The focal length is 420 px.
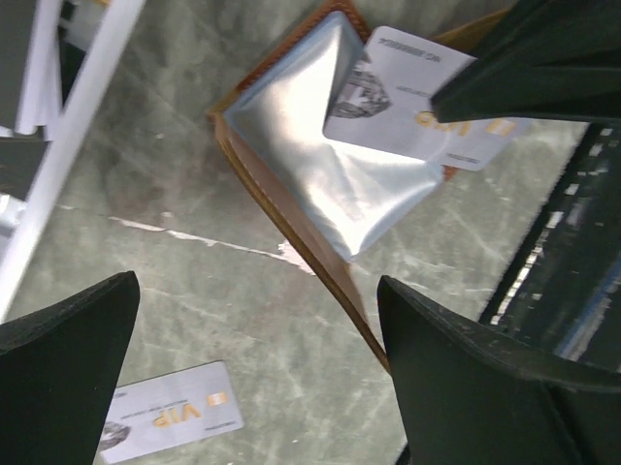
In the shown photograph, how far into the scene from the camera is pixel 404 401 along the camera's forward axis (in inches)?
4.76

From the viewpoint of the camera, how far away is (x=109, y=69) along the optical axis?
127mm

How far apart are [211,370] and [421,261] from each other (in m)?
0.13

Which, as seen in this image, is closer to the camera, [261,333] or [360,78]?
[360,78]

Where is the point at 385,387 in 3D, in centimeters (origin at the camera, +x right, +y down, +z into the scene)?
(4.7, 9.9, 27.1)

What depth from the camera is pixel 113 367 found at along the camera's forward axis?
12.2cm

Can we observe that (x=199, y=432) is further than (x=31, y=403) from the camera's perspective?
Yes

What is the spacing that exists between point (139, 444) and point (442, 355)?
22.1 cm

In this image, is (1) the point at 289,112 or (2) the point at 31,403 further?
(1) the point at 289,112

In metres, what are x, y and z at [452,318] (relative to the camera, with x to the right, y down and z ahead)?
(0.035, 0.021, 0.107)

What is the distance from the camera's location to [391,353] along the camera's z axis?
0.13m

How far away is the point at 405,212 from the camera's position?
21.6 centimetres

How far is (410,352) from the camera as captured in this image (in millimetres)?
116

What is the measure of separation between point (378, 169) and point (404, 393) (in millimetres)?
110

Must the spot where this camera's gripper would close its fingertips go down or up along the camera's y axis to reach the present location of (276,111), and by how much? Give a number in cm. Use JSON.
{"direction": "up", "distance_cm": 7.0}

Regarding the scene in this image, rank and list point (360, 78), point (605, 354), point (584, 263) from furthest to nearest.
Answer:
point (605, 354)
point (584, 263)
point (360, 78)

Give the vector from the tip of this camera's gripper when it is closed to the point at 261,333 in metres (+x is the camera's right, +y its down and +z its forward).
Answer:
(-0.008, 0.038, 0.083)

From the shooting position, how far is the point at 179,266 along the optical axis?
0.20 meters

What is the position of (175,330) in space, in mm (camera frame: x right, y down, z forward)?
(-72, 52, 217)

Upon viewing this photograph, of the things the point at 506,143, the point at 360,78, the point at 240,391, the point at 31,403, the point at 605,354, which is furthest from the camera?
the point at 605,354

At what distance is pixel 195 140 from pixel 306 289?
0.318ft

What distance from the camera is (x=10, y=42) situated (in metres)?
0.14

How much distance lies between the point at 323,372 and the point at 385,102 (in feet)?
0.52

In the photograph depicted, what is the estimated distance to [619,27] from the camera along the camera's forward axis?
135 millimetres

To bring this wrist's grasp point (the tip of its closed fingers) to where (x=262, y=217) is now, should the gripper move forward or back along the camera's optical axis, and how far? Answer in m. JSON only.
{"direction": "forward", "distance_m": 0.057}

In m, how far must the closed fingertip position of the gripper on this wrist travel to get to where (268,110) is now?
0.08

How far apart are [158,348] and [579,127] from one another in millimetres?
251
